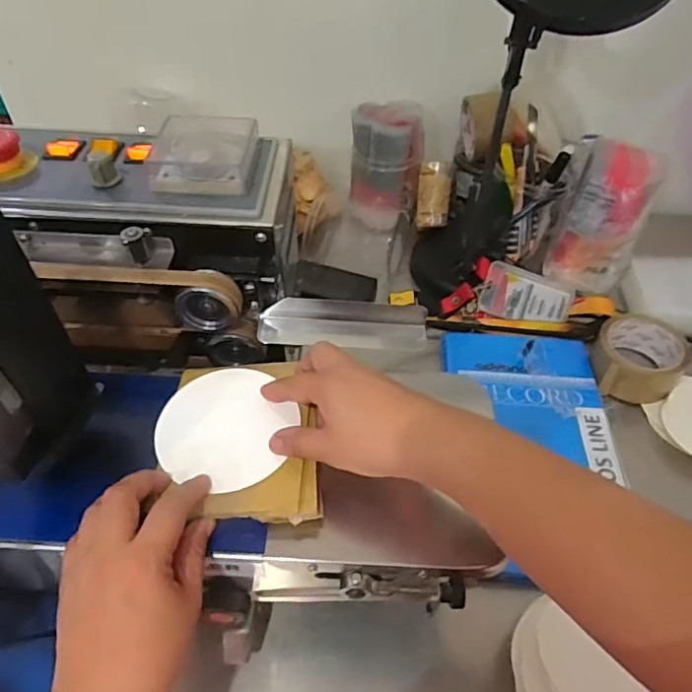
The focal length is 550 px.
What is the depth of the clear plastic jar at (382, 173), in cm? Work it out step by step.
Edge pixels: (388, 102), (385, 230)
Physical size ≈ 18.1 cm
Size in the image = √((388 − 385)² + (230 − 102)²) = 128 px
Distance = focal length × physical size ÷ size in the image = 550 × 18.1 ÷ 128 = 77.8 cm
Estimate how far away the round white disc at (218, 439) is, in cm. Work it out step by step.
Edge pixels: (155, 424), (301, 423)
Physical size ≈ 9.9 cm
Size in the image = √((301 − 155)² + (424 − 423)²) = 146 px
Distance = focal length × physical size ÷ size in the image = 550 × 9.9 ÷ 146 = 37.3 cm
